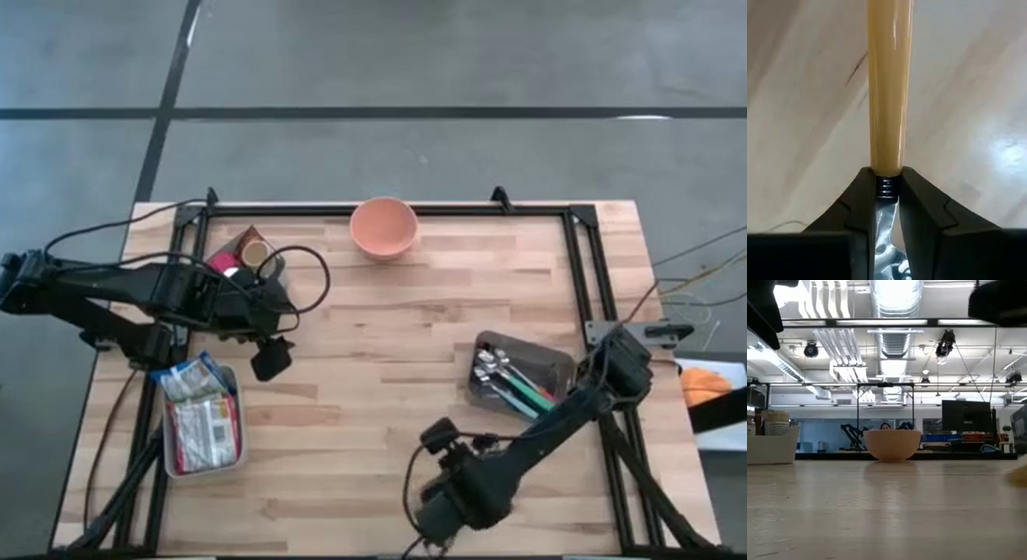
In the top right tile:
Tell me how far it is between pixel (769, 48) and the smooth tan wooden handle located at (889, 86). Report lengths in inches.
2.6 in.
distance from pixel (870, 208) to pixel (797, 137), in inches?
3.1 in.
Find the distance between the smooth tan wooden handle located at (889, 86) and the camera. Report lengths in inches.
3.1 in.
